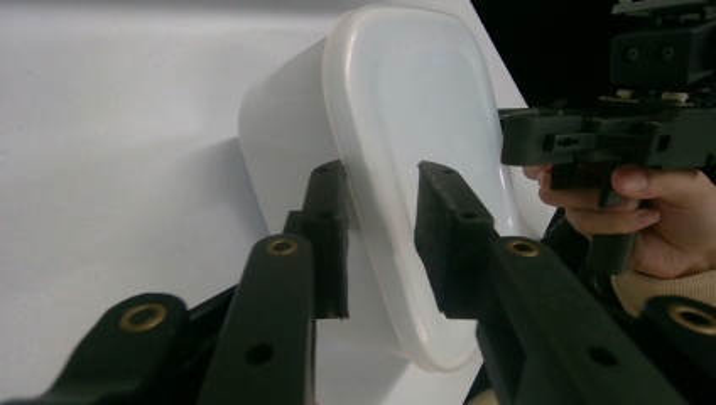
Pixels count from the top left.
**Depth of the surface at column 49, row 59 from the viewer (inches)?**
5.0

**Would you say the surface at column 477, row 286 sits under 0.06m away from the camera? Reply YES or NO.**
NO.

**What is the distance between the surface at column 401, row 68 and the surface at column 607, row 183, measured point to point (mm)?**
148

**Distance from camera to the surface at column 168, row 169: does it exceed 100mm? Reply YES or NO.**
YES.

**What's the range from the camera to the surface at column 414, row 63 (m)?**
0.130

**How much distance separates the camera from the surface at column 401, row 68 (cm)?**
12.2

